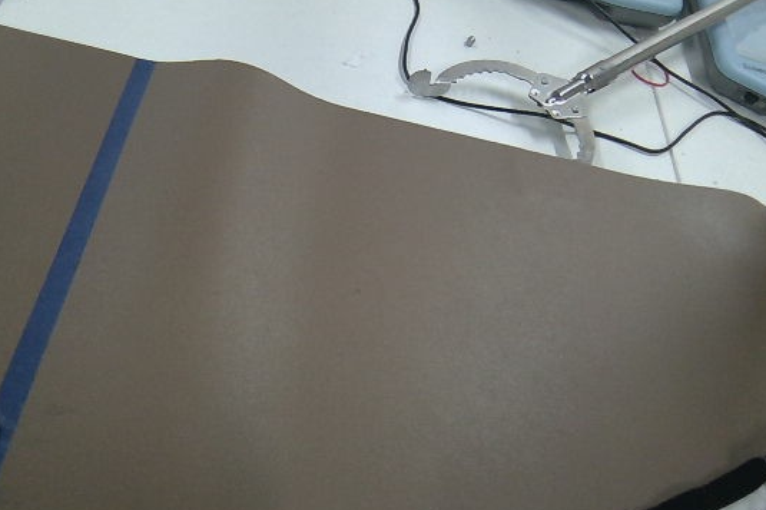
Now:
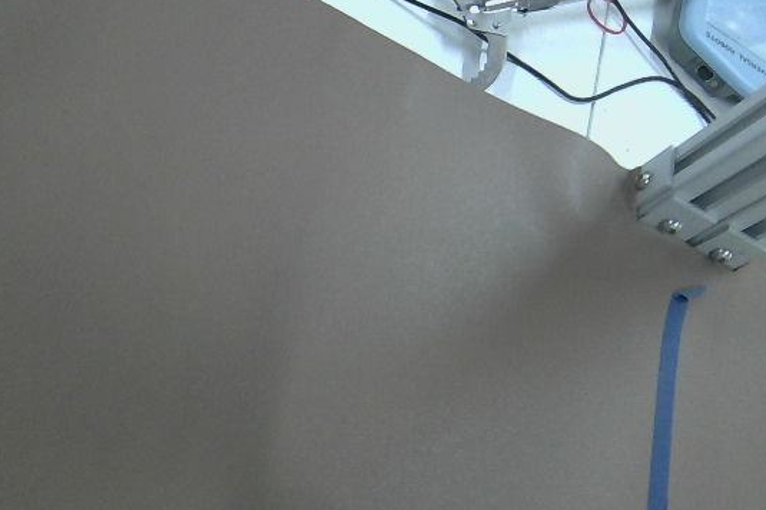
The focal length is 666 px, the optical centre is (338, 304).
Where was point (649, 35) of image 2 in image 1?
[690, 78]
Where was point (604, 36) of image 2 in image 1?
[655, 90]
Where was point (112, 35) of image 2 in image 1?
[359, 214]
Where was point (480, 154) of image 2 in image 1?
[657, 227]
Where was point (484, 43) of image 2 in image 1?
[567, 127]
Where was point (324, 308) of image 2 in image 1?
[605, 392]
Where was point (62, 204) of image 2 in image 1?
[386, 361]
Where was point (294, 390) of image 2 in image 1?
[616, 467]
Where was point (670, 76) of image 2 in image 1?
[722, 108]
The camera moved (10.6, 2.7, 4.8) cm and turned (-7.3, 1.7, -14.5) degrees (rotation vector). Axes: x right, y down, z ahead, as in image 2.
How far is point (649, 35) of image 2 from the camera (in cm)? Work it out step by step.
In image 1: (690, 78)
Lens distortion: small
Without the rotation = (690, 78) rotated by (7.3, -1.7, 14.5) degrees = (737, 82)
Shift in x = 737 - 649 = 88 px
Pixels from centre = 737 - 338 = 399 px
Depth = (focal length * move right - pixels from centre * move ahead) / shift = (666 * 10.6 - 399 * 4.8) / 88 = (7059.6 - 1915.2) / 88 = 5144.4 / 88 = 58.5 cm
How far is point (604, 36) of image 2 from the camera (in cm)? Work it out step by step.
In image 1: (655, 90)
Lens distortion: small
Without the rotation = (655, 90) rotated by (7.3, -1.7, 14.5) degrees = (699, 85)
Shift in x = 699 - 604 = 95 px
Pixels from centre = 699 - 338 = 361 px
Depth = (focal length * move right - pixels from centre * move ahead) / shift = (666 * 10.6 - 361 * 4.8) / 95 = (7059.6 - 1732.8) / 95 = 5326.8 / 95 = 56.1 cm
